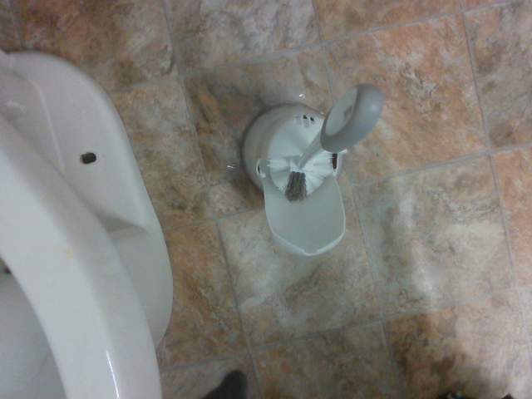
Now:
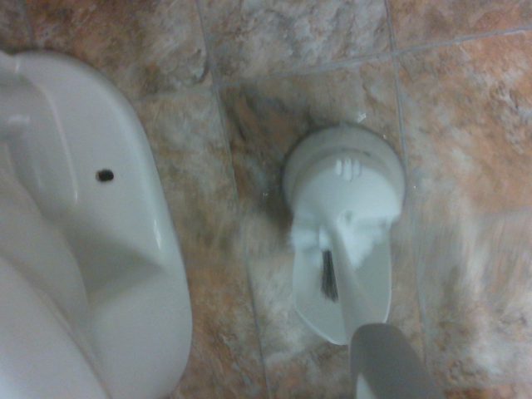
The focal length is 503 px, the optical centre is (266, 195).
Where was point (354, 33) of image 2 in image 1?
[291, 29]
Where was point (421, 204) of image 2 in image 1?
[355, 165]
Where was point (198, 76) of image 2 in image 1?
[165, 68]
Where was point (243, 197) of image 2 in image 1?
[209, 169]
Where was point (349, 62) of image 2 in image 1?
[289, 52]
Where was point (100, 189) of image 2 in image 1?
[85, 170]
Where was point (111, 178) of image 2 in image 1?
[94, 160]
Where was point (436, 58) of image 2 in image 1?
[355, 46]
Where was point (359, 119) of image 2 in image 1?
[300, 99]
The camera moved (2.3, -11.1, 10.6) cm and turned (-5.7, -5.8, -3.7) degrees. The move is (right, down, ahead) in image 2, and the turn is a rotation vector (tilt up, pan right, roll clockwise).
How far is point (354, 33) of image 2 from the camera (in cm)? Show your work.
Match in image 1: (291, 29)
Lens distortion: small
With the camera's turn undone = (291, 29) rotated by (5.7, 5.8, 3.7) degrees = (357, -27)
Shift in y = -27 - 33 = -60 px
Pixels from centre = -27 - 195 = -222 px
Depth = (focal length * move down - pixels from centre * move ahead) / shift = (503 * (-11.1) - (-222) * 10.6) / (-60) = (-5583.3 - (-2353.2)) / (-60) = -3230.1 / (-60) = 53.8 cm
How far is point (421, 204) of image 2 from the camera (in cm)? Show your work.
Match in image 1: (355, 165)
Lens distortion: small
With the camera's turn undone = (355, 165) rotated by (5.7, 5.8, 3.7) degrees = (413, 121)
Shift in y = 121 - 204 = -83 px
Pixels from centre = 121 - 195 = -74 px
Depth = (focal length * move down - pixels from centre * move ahead) / shift = (503 * (-11.1) - (-74) * 10.6) / (-83) = (-5583.3 - (-784.4)) / (-83) = -4798.9 / (-83) = 57.8 cm
